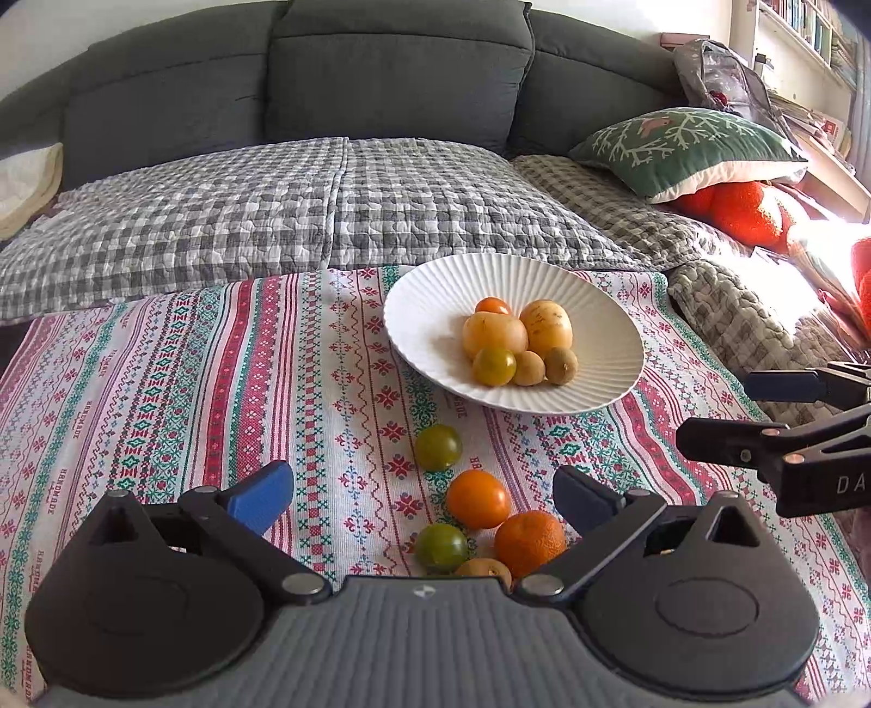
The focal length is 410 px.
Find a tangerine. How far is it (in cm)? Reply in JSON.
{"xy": [529, 542], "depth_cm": 18.6}
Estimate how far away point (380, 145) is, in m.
0.708
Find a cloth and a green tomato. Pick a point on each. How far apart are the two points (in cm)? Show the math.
Cloth: pixel (164, 382), depth ~ 28.4 cm
Green tomato: pixel (439, 447), depth ~ 24.2 cm
Gap in the image plane ~ 22.5 cm
Depth gap = 28.4 - 24.2 = 4.2 cm
Total distance = sqrt(gap in the image plane**2 + depth gap**2) = sqrt(22.5**2 + 4.2**2) = 22.9 cm
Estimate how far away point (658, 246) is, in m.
0.444
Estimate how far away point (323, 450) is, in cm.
24.5
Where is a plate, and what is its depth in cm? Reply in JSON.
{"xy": [425, 305], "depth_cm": 34.0}
